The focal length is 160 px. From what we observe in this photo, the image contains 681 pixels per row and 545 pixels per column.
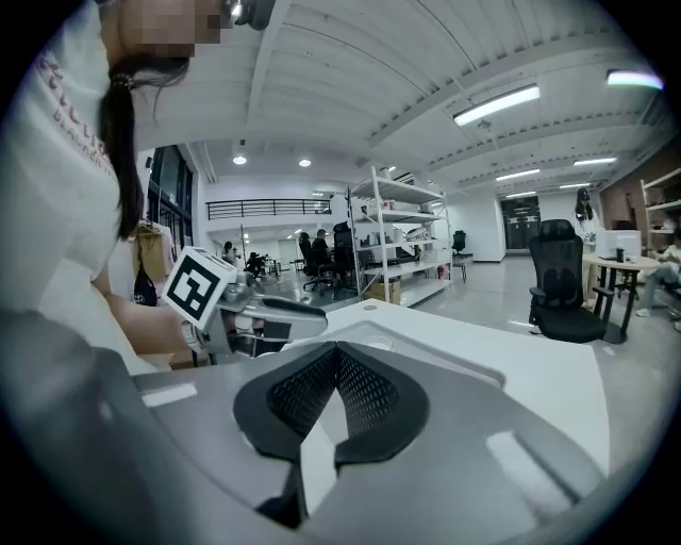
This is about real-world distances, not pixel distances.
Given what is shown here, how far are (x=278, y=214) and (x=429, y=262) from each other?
6254mm

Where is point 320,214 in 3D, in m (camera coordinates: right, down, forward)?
(-0.978, -2.596, 7.368)

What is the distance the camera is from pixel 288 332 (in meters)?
0.168

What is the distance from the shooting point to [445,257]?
247.7 centimetres

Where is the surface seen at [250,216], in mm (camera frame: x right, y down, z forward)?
(-3777, -2186, 5997)

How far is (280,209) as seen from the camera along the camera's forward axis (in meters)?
6.549

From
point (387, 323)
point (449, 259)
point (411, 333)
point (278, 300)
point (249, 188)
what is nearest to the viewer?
point (278, 300)

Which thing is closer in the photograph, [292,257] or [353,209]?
[353,209]

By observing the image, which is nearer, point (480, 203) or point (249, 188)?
point (480, 203)

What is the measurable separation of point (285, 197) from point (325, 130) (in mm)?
5446

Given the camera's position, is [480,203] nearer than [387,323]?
No

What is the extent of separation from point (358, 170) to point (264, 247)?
18.034ft

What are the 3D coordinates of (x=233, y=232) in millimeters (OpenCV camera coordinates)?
(-4648, -1576, 6087)

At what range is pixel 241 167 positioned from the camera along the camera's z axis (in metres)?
5.102

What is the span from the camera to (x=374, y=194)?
2.159 m

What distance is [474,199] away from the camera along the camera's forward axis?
4.292m

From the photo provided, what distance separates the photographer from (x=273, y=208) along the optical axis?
635.7cm

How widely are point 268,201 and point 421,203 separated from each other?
6.011 meters

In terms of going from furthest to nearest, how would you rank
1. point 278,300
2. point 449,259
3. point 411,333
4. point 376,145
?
point 449,259, point 376,145, point 411,333, point 278,300

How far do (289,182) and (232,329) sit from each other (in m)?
7.903

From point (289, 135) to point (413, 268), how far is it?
7.861 feet

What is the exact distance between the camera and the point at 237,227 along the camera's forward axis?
5809 millimetres

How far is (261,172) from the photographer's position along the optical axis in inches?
230.89
